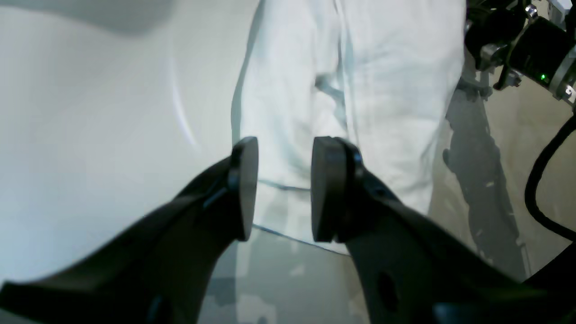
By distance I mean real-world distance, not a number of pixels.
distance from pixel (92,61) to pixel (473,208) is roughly 40.7 cm
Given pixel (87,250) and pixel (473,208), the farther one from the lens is pixel (473,208).
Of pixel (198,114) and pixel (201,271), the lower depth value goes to pixel (201,271).
